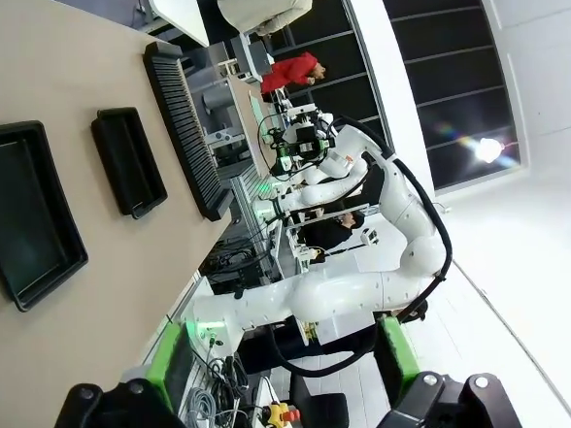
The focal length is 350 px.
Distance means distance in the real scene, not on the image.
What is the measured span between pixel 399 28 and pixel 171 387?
5.41 m

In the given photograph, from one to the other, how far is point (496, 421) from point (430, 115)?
5377 mm

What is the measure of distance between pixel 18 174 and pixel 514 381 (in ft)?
9.71

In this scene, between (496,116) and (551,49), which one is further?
(496,116)

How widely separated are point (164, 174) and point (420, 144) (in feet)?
15.85

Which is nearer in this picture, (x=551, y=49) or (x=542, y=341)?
(x=542, y=341)

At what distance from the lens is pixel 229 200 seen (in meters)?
1.02

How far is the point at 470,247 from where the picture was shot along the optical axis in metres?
3.75

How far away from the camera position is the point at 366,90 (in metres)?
4.90

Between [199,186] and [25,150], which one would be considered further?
[199,186]

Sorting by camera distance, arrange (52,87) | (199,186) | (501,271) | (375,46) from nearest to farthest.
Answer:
(52,87) < (199,186) < (501,271) < (375,46)

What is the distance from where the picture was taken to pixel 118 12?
2339mm

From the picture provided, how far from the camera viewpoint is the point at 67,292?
36.9 centimetres

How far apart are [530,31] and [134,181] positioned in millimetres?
5200

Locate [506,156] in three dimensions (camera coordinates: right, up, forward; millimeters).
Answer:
(3536, 925, 4799)

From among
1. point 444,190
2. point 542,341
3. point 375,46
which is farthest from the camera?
point 444,190

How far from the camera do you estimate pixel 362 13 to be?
4.38 m

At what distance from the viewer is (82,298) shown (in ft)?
1.29

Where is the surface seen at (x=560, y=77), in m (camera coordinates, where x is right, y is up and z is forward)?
(3.526, 1.764, 3.239)

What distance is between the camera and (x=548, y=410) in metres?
1.65

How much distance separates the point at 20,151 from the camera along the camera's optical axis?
334 millimetres

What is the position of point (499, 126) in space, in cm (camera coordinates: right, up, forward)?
(336.3, 138.0, 468.7)

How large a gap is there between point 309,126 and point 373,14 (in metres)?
4.49
